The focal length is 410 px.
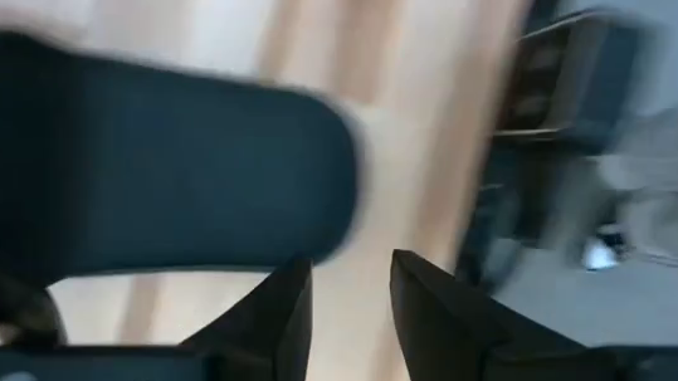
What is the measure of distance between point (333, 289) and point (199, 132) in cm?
9.1

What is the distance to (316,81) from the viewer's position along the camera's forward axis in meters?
0.179

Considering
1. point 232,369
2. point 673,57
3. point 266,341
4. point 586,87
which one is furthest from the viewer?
point 673,57

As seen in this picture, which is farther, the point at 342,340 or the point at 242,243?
the point at 342,340

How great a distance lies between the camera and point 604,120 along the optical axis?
139mm

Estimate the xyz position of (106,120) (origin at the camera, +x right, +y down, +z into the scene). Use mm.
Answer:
(-85, -26, 143)

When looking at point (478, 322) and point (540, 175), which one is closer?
point (478, 322)

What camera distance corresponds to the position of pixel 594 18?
0.139m

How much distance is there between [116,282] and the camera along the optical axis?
17.3 cm

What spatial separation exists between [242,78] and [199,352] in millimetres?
156

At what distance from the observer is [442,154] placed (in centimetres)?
18.8

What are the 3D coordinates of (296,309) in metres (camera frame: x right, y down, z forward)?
(-0.007, 0.021, 0.069)

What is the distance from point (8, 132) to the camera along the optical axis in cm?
12.3

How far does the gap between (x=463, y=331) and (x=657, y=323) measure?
196 mm

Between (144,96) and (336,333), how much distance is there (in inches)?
5.10

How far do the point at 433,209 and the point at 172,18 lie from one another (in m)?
0.141

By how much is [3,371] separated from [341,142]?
150 millimetres

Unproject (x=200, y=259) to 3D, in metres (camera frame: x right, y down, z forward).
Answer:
(-0.053, 0.027, 0.153)

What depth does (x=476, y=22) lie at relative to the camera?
0.614ft

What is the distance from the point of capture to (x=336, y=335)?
7.36 inches

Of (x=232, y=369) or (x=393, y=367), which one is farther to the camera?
(x=393, y=367)

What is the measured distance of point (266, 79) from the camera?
0.177 m

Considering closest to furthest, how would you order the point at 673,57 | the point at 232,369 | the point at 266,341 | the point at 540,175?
the point at 232,369 → the point at 266,341 → the point at 540,175 → the point at 673,57
